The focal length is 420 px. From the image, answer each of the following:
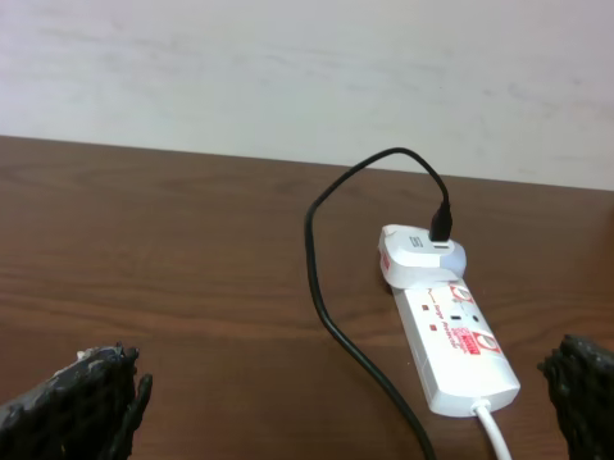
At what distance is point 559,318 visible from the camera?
364 millimetres

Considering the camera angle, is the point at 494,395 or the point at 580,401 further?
the point at 494,395

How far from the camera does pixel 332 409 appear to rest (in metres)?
0.266

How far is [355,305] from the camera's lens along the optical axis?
0.352 m

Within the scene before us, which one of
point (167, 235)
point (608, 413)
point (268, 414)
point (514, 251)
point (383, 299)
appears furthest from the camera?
point (514, 251)

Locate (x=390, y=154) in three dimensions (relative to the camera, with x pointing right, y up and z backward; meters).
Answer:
(0.125, 0.113, -0.613)

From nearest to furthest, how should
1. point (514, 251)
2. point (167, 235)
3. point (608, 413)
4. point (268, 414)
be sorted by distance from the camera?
point (608, 413) < point (268, 414) < point (167, 235) < point (514, 251)

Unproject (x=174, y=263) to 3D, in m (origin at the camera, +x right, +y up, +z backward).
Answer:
(-0.118, -0.030, -0.382)

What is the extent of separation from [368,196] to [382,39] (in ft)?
0.670

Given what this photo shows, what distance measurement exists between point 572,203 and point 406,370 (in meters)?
0.449

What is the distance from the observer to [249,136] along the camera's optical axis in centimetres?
59.7

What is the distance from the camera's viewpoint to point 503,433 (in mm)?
261

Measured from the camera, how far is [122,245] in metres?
0.398

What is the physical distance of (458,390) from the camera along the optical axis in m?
0.260

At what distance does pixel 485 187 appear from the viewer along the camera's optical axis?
597 mm

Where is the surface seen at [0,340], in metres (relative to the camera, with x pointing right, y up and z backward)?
(-0.208, -0.075, -0.296)

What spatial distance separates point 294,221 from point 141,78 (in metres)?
0.292

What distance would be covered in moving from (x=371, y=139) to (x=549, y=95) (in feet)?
0.848

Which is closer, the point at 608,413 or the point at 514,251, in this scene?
the point at 608,413

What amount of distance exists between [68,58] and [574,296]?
65.4 centimetres

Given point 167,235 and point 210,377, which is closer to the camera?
point 210,377

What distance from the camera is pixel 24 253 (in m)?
0.377

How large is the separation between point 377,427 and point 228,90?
1.512 feet
